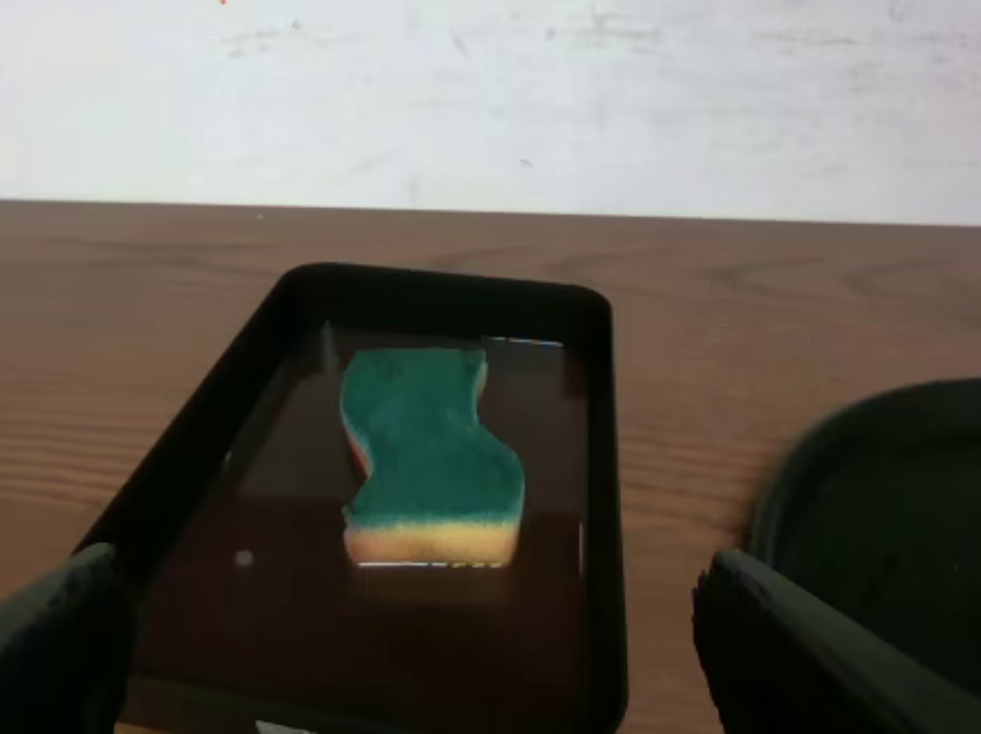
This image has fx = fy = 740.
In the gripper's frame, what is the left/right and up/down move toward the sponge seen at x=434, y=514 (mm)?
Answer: Move the gripper 7 millimeters right and 119 millimeters down.
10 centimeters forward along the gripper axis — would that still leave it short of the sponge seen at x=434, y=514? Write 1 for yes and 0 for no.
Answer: 1
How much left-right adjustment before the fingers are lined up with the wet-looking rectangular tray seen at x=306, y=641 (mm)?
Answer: 40 millimeters left, approximately.
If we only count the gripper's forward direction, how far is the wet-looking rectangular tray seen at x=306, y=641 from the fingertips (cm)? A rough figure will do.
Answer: 12 centimeters more.
